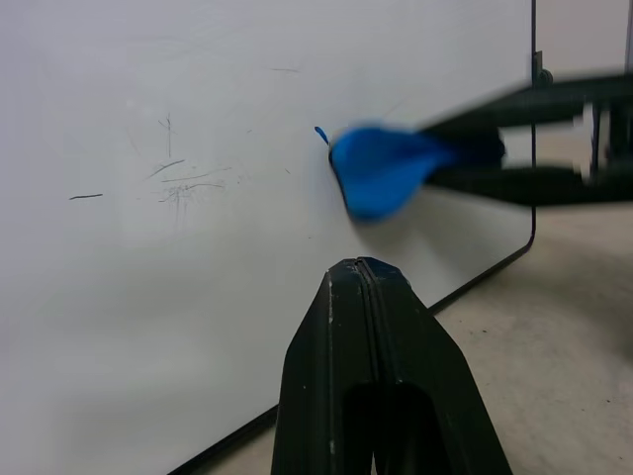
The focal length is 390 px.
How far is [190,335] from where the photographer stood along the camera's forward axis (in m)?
0.119

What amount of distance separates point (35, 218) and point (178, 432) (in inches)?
2.92

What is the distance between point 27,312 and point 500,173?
14.7 centimetres

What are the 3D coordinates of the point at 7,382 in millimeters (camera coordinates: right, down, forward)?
(-74, 34, 92)

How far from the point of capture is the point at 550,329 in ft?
0.621

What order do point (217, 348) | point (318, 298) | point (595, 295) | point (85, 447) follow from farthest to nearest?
point (595, 295), point (217, 348), point (85, 447), point (318, 298)

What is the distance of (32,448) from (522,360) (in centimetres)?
17.8

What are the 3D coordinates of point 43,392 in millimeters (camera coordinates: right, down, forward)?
(-69, 38, 96)

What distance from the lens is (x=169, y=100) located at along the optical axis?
0.113 m

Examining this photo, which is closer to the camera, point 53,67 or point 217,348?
point 53,67

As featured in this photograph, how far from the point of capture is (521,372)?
163 millimetres

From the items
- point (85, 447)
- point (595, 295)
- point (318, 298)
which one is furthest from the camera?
point (595, 295)

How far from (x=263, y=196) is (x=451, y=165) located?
70 millimetres

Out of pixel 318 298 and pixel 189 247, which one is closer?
pixel 318 298

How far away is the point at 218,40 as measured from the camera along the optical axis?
0.121 metres

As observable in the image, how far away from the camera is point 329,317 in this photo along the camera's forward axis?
0.070 meters

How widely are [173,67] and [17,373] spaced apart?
90 millimetres

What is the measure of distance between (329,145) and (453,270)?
0.109 metres

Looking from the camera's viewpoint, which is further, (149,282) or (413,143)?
(413,143)

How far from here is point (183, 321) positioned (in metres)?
0.117

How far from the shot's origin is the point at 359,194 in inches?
5.65

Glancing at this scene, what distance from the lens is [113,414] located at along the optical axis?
0.107 metres

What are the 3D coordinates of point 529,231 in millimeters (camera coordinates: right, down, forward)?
(152, -6, 276)
